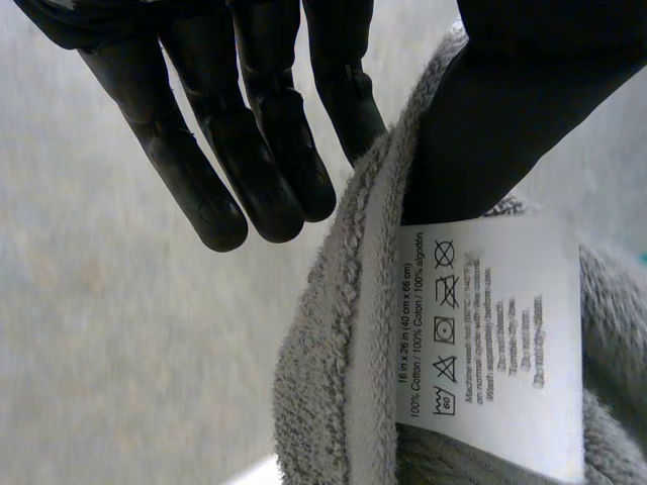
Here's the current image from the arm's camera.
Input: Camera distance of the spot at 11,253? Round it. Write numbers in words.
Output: Fifty-six centimetres
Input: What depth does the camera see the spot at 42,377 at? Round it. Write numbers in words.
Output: Fifty-seven centimetres
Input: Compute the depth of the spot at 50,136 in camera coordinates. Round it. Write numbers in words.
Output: Fifty-eight centimetres
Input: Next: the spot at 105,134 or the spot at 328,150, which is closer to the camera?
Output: The spot at 105,134
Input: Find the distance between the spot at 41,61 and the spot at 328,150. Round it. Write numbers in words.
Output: Forty-six centimetres
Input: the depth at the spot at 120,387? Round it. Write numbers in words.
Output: Sixty-one centimetres
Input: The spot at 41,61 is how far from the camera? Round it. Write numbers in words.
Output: Fifty-eight centimetres
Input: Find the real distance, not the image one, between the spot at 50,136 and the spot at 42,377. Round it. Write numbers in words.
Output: Thirty-five centimetres
